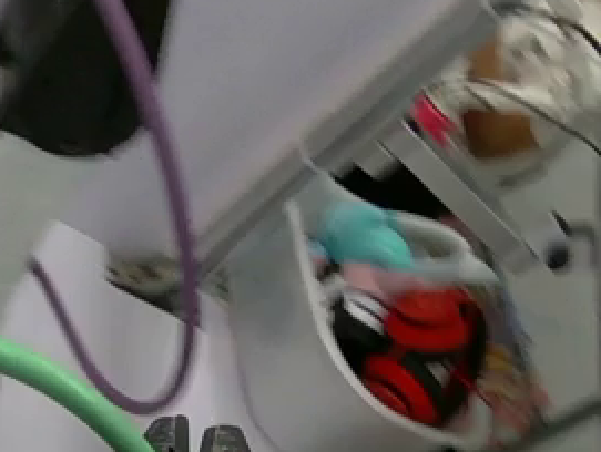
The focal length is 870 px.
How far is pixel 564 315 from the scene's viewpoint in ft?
8.077

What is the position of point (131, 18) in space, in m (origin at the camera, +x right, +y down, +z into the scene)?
(-0.068, -0.082, 0.357)

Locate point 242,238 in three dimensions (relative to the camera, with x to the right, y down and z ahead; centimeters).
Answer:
(-6.0, 1.4, 89.5)

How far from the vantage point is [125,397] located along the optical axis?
81.6cm

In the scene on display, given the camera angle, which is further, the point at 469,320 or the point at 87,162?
the point at 469,320

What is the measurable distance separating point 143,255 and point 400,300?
283mm

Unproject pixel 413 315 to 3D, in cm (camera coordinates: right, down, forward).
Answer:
(11.6, 9.5, 91.4)

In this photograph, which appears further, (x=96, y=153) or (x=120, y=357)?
(x=120, y=357)

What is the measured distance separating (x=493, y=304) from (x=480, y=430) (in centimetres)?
15.1

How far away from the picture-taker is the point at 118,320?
34.54 inches

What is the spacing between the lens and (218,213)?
2.967ft

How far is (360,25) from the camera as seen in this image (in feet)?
2.588

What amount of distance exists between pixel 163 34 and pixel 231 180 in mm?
525

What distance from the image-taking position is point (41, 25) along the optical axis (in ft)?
1.210

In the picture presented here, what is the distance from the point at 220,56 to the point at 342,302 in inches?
11.60

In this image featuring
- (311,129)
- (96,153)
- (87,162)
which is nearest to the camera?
(96,153)

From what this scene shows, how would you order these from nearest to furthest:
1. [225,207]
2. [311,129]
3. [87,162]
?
[87,162], [311,129], [225,207]

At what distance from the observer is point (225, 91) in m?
0.816

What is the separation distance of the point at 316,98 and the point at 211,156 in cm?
11.6

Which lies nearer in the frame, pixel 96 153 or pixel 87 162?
pixel 96 153

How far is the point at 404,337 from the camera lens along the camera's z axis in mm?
900

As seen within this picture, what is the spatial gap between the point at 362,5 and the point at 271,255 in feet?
0.985

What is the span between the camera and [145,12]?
1.172 ft
